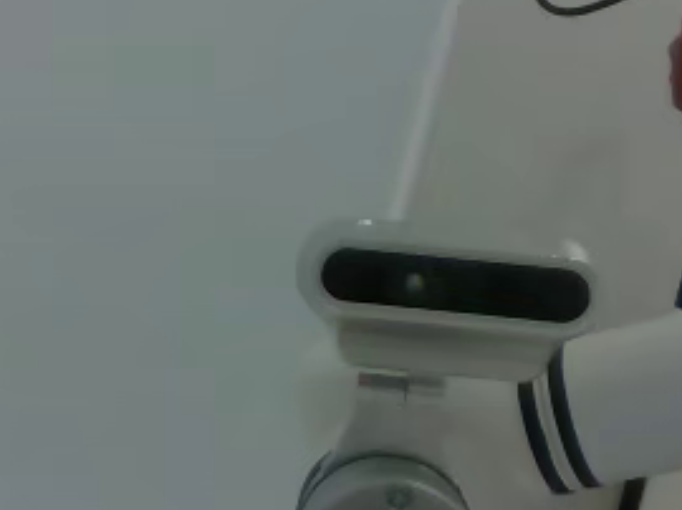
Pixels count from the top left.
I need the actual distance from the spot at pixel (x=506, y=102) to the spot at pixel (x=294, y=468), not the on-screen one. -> ~112.7 centimetres
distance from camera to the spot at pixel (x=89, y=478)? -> ~90.2 centimetres
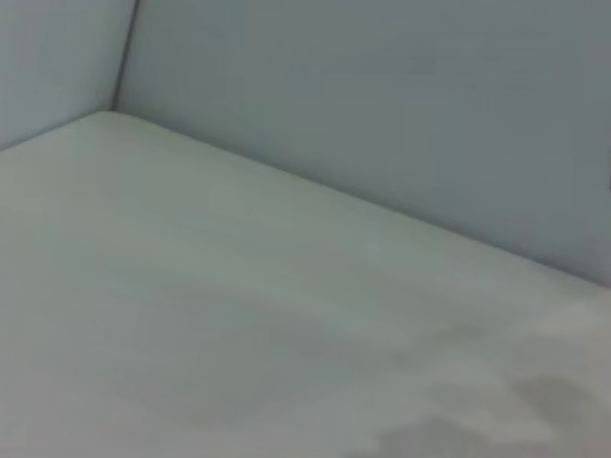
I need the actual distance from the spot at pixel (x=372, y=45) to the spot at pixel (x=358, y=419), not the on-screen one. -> ~34.0 centimetres
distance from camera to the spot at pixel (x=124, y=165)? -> ~70.9 centimetres
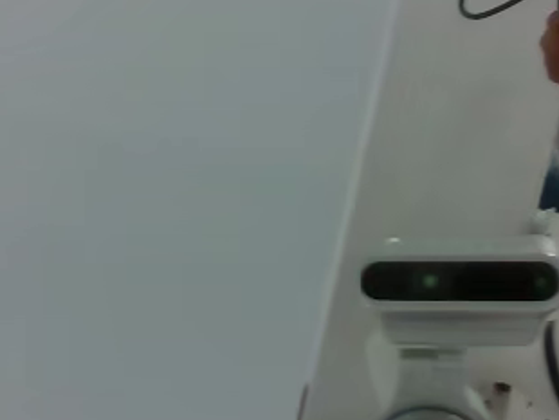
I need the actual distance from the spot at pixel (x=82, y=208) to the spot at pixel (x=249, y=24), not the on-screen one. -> ~19.4 centimetres
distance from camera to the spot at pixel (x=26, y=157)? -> ~85.5 centimetres
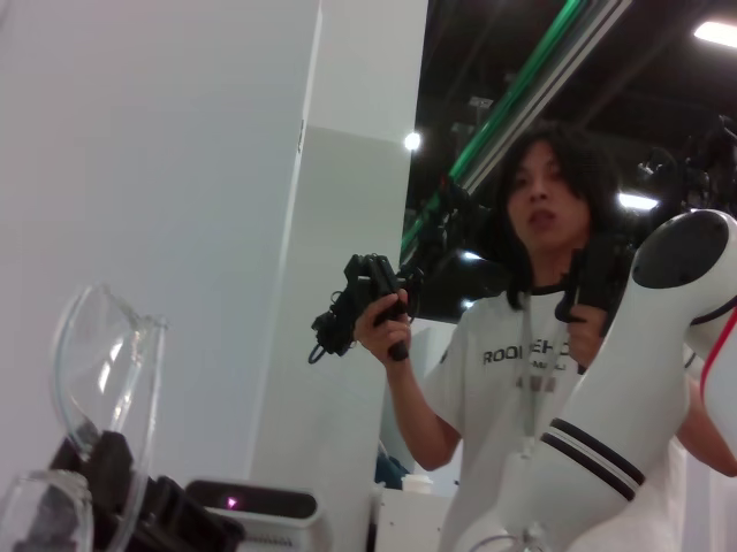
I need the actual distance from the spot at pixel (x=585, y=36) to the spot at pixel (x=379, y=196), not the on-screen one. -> ~205.6 centimetres
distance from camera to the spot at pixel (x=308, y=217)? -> ~199.6 centimetres
